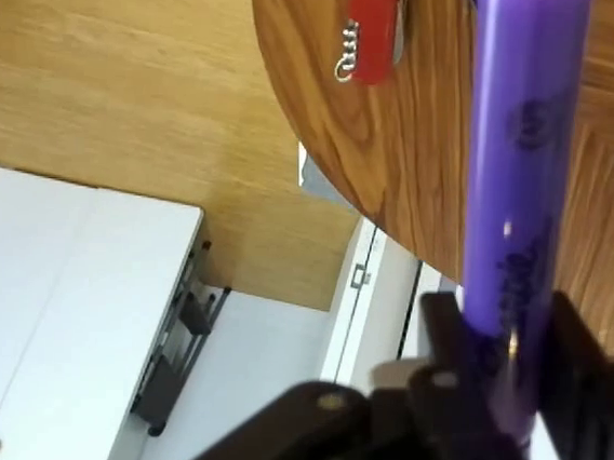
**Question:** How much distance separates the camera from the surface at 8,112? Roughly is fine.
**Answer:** It's roughly 241 centimetres from the lens.

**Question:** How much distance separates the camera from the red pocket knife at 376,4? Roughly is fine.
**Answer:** It's roughly 32 centimetres from the lens.

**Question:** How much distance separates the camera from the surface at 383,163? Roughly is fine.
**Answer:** It's roughly 45 centimetres from the lens.

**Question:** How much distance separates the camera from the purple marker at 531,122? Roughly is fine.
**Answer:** It's roughly 12 centimetres from the lens.

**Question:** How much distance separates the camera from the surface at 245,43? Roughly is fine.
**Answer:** It's roughly 182 centimetres from the lens.

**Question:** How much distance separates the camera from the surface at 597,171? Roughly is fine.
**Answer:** It's roughly 40 centimetres from the lens.

